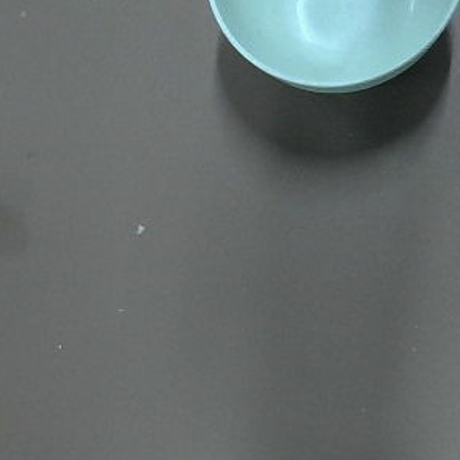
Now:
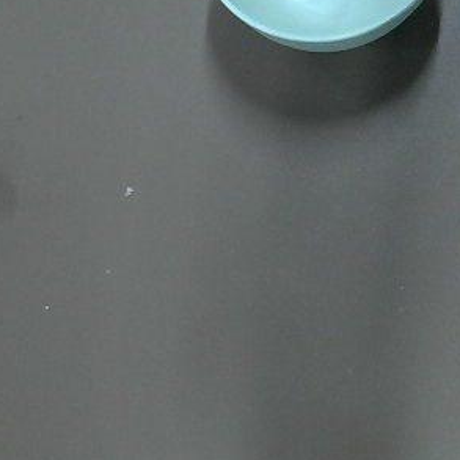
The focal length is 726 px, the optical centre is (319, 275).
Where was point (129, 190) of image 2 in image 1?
[141, 228]
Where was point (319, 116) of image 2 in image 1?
[330, 154]
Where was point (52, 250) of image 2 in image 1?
[64, 289]
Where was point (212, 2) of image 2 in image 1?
[222, 43]
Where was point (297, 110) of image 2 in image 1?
[308, 148]
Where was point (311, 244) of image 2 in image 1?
[323, 282]
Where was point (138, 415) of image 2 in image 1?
[153, 454]
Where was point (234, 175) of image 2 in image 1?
[246, 213]
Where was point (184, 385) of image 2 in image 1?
[198, 424]
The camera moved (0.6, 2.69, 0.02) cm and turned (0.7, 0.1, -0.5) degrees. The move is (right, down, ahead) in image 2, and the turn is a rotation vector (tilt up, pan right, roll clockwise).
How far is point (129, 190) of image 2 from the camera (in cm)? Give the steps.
Match in image 1: (141, 228)
Lens distortion: small
Corrected for the turn = (141, 228) rotated by (-0.7, -0.1, 0.5) degrees = (140, 235)
Shift in y = 235 - 190 = 45 px
Pixels from centre = 235 - 275 = -40 px
Depth = (focal length * move down - pixels from centre * move ahead) / shift = (726 * 2.69 - (-40) * 0.02) / 45 = (1952.94 - (-0.8)) / 45 = 1953.74 / 45 = 43.4 cm
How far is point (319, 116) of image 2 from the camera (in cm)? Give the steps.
Match in image 1: (330, 154)
Lens distortion: small
Corrected for the turn = (330, 154) rotated by (-0.7, -0.1, 0.5) degrees = (330, 163)
Shift in y = 163 - 116 = 47 px
Pixels from centre = 163 - 275 = -112 px
Depth = (focal length * move down - pixels from centre * move ahead) / shift = (726 * 2.69 - (-112) * 0.02) / 47 = (1952.94 - (-2.24)) / 47 = 1955.18 / 47 = 41.6 cm
